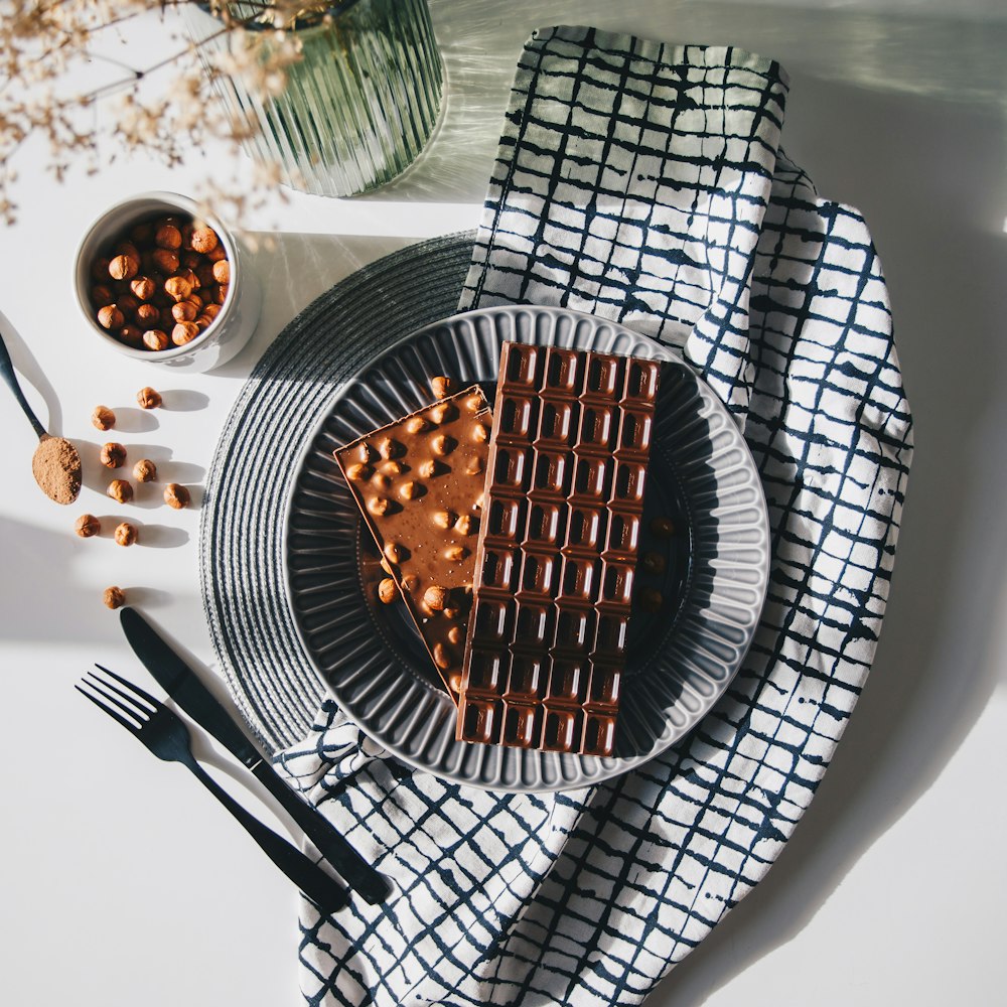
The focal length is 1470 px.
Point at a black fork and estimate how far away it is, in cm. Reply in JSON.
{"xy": [178, 749], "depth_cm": 76.6}
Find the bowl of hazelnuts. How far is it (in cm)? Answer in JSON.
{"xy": [166, 283], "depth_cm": 73.2}
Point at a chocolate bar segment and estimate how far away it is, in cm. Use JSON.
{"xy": [557, 548], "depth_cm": 69.8}
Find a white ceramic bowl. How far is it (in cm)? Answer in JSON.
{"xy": [231, 309], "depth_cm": 71.7}
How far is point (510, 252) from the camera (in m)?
0.737
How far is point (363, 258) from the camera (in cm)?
77.0
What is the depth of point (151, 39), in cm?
77.1
